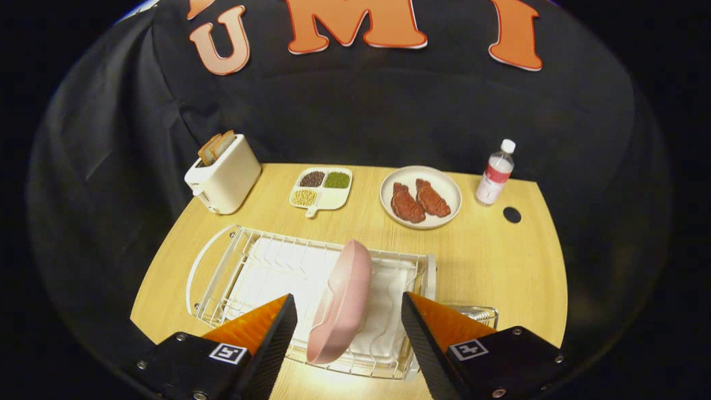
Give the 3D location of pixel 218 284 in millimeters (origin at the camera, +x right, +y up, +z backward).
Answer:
(-298, -209, -384)

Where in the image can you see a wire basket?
(475, 312)

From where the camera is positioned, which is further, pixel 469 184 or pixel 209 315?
pixel 469 184

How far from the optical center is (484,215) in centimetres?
46.9

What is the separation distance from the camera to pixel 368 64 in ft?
1.425

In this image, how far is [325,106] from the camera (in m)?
0.566

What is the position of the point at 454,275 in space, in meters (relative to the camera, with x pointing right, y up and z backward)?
(0.193, -0.164, -0.376)

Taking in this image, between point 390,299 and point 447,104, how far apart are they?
0.509m

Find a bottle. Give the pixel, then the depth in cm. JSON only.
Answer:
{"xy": [495, 173], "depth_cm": 40.9}

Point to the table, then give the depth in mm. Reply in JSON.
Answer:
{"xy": [503, 272], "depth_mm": 358}

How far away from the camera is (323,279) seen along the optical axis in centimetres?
38.9

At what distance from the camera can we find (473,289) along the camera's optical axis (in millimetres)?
347

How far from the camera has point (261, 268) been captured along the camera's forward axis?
0.414m

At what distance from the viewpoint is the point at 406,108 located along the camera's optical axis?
512 millimetres

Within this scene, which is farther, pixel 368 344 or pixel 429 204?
pixel 429 204

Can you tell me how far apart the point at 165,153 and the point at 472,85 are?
44.06 inches

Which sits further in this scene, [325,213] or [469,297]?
[325,213]

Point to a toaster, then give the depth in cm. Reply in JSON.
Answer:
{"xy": [224, 174], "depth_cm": 48.4}

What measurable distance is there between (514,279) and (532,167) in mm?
403

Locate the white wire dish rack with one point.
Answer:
[224, 272]

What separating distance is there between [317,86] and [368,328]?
25.23 inches

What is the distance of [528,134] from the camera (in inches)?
17.27
